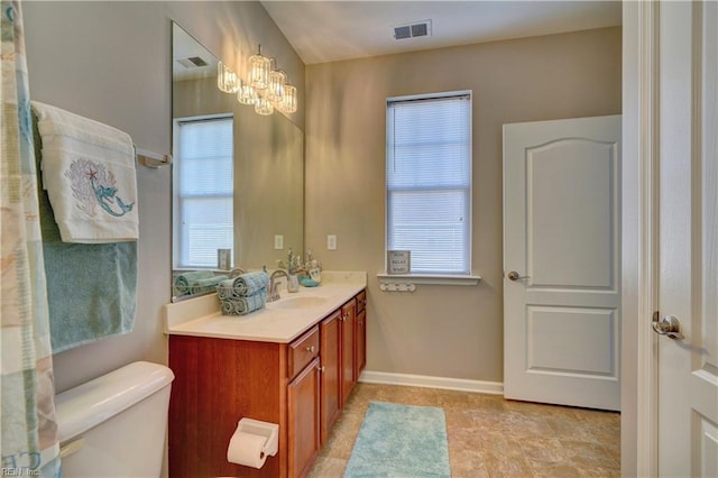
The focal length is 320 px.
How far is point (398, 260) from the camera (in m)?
2.619
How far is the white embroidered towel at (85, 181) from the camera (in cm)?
90.4
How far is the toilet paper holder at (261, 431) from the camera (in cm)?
123.3
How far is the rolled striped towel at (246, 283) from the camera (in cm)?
157.6
